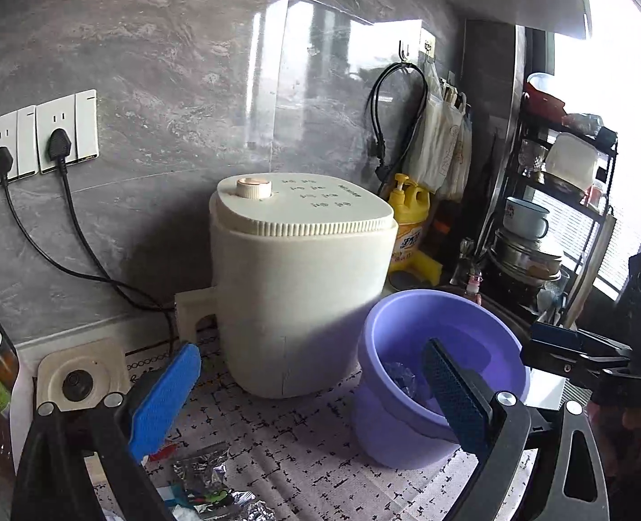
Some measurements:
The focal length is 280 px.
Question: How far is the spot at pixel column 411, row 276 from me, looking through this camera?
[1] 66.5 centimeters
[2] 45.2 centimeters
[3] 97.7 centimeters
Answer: [1]

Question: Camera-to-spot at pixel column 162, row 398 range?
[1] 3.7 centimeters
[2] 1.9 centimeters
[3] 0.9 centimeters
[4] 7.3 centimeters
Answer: [4]

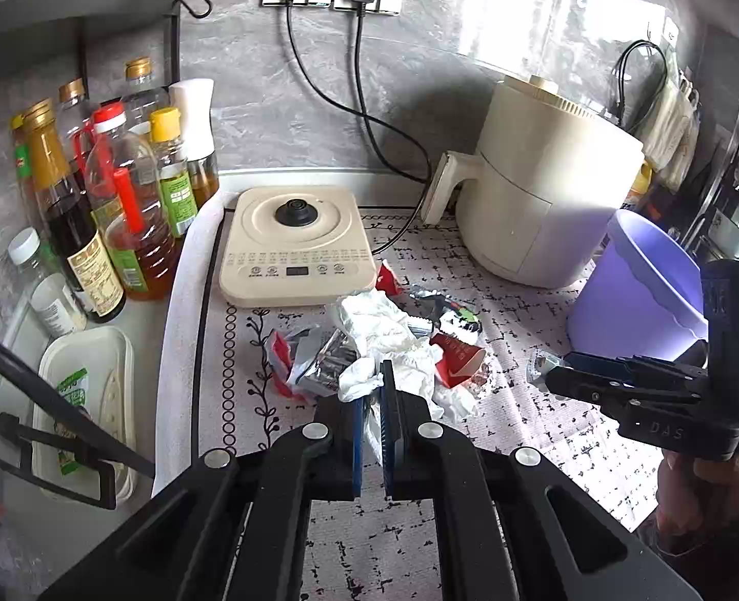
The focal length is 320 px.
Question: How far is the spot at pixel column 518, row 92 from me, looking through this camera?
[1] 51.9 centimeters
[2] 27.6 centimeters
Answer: [2]

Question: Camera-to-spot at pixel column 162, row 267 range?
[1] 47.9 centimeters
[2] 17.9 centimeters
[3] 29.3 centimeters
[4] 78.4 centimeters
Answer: [3]

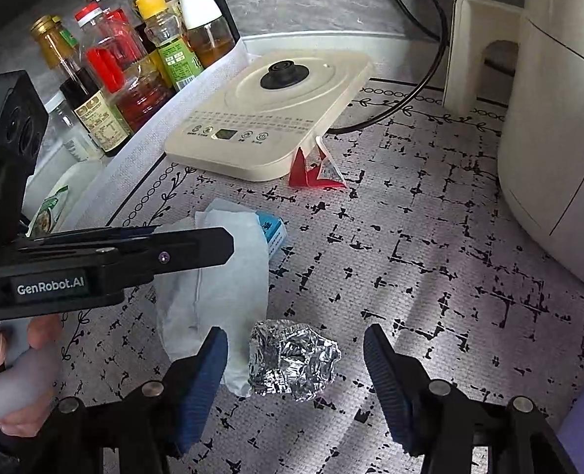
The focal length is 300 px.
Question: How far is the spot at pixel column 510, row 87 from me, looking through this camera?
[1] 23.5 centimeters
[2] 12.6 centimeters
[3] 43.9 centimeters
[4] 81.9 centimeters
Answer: [1]

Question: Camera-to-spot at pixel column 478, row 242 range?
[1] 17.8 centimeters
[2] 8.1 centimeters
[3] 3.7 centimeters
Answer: [1]

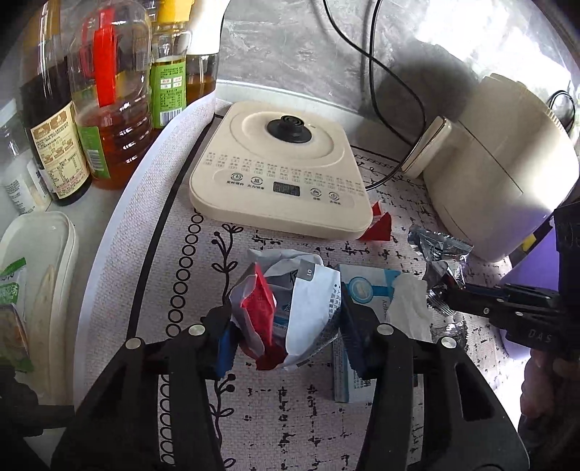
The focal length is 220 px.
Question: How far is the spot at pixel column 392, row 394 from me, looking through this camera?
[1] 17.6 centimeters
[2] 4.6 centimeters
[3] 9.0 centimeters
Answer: [2]

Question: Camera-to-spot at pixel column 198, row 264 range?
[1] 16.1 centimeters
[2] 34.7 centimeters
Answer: [1]

